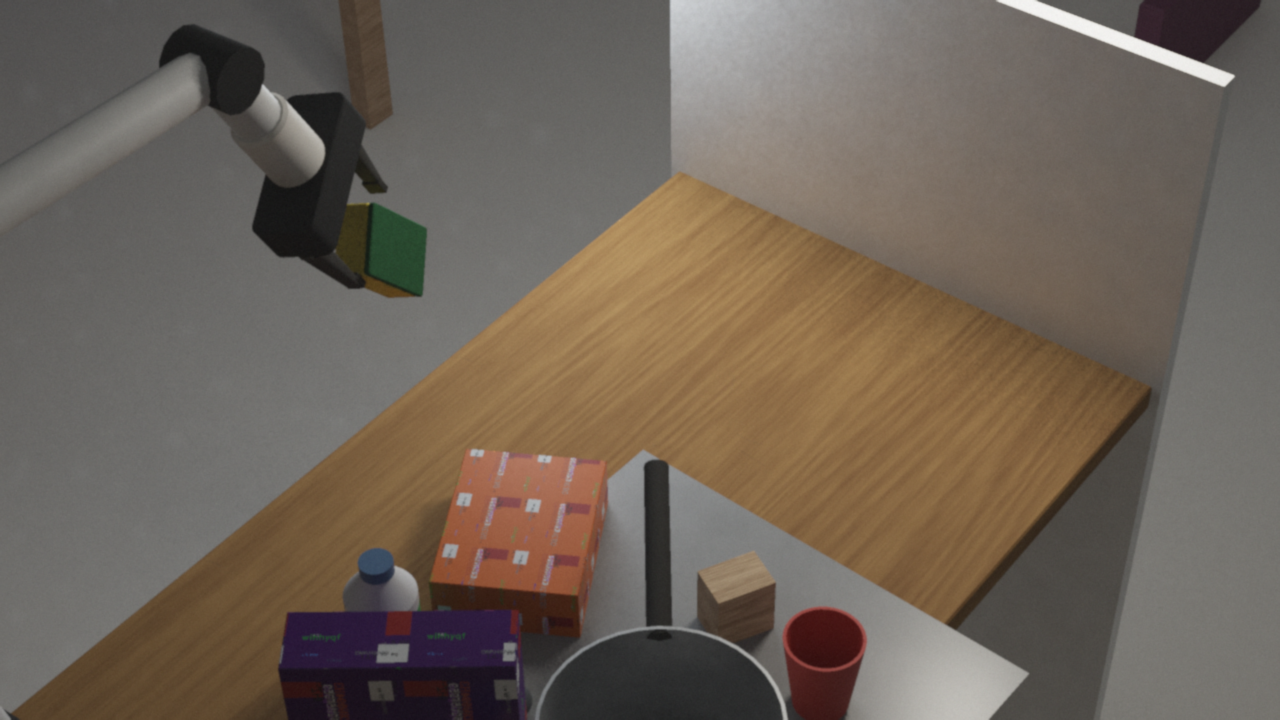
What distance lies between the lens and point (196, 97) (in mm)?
1605

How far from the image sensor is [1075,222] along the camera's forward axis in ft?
6.785

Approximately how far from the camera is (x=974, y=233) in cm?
216.1

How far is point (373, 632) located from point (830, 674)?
389 millimetres

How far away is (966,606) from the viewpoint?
1.928 metres

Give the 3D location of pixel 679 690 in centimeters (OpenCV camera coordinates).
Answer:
(3.3, 27.9, 180.1)

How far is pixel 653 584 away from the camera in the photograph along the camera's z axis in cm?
178.0

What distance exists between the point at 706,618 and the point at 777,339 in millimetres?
397

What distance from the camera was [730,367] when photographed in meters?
2.155

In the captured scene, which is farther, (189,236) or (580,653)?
(189,236)

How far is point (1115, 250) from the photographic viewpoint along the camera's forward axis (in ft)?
6.744

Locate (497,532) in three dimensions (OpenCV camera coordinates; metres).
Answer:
(-0.128, 0.155, 1.914)

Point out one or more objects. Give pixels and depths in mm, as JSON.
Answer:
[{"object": "block", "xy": [736, 598], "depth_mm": 1850}, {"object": "cup", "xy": [823, 661], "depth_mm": 1842}]

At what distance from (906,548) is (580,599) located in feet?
1.035

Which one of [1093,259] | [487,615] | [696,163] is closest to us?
[487,615]

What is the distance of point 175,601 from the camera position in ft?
6.349

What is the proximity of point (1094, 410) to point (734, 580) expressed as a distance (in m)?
0.459

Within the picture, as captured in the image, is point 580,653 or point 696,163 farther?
point 696,163
